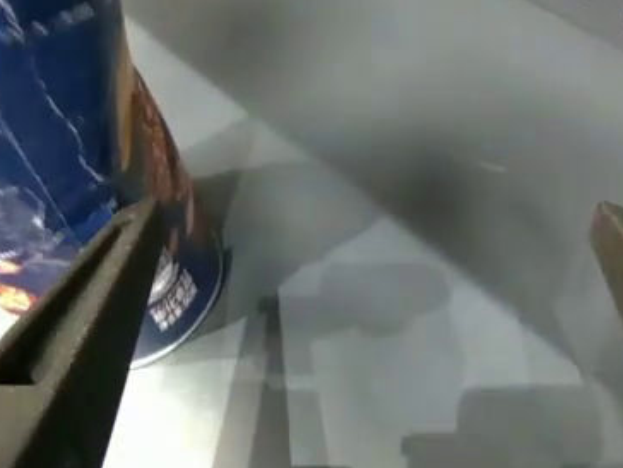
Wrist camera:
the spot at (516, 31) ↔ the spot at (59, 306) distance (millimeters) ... 273
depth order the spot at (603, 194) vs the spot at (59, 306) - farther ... spot at (603, 194)
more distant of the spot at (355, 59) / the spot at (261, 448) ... spot at (355, 59)
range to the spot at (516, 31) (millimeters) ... 288
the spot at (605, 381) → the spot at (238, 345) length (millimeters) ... 122
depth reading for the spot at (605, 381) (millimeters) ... 180
